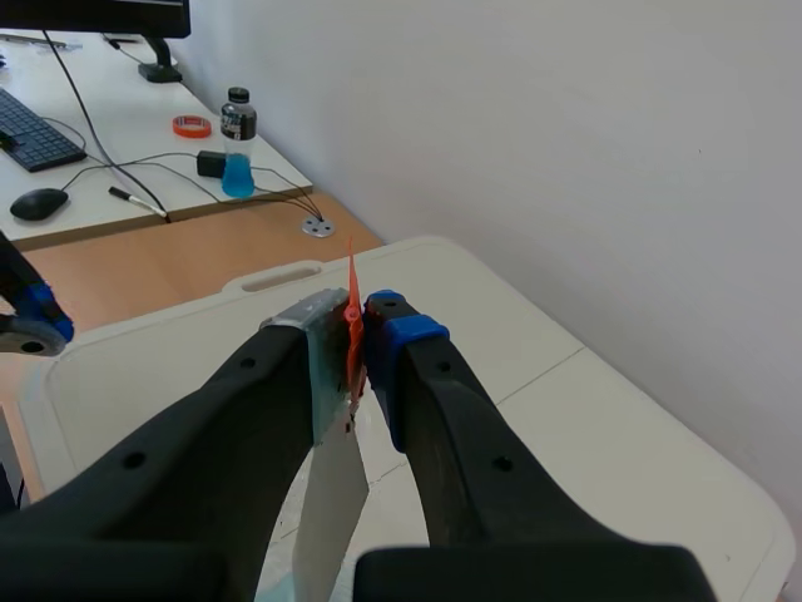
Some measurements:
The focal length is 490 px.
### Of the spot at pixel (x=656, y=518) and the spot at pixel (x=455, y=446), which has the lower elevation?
the spot at pixel (x=656, y=518)

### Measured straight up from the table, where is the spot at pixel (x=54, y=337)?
175 mm

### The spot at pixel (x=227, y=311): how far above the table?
0 mm

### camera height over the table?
390 mm

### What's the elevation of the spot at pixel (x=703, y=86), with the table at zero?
292 mm

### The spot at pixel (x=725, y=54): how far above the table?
328 mm

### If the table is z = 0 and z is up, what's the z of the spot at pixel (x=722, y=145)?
245 mm

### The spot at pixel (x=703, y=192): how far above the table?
190 mm

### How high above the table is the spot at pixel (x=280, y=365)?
318 mm

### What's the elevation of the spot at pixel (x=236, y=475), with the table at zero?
313 mm

